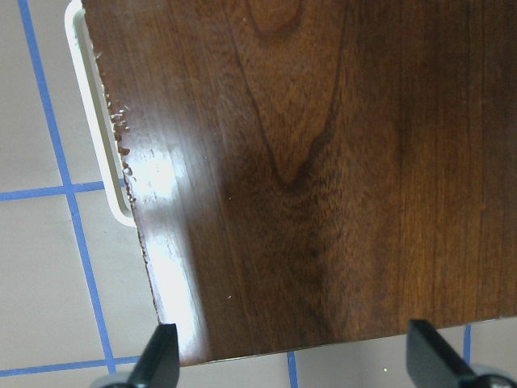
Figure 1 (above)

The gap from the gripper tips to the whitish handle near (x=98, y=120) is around 0.208 m.
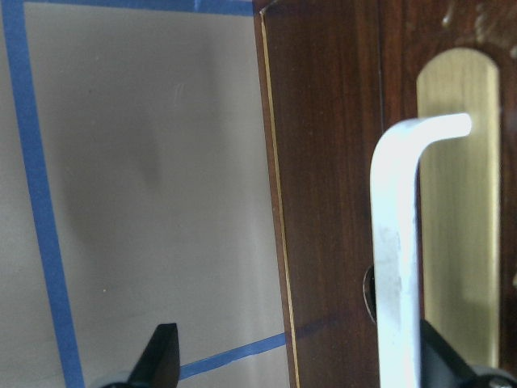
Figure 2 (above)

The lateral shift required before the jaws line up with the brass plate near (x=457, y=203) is 0.055 m right.
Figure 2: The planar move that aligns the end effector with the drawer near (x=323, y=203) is 0.023 m right and 0.047 m up.
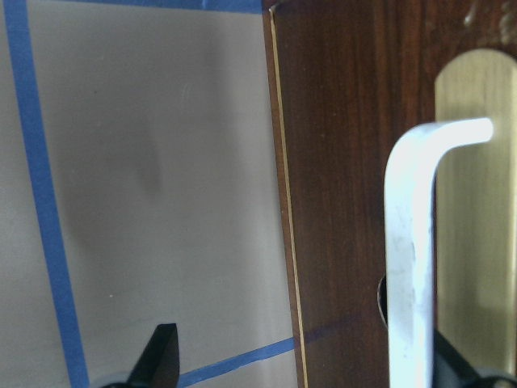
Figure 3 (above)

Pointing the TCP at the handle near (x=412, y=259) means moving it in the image up.
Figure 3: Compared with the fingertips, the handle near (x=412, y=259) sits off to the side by 0.033 m right.
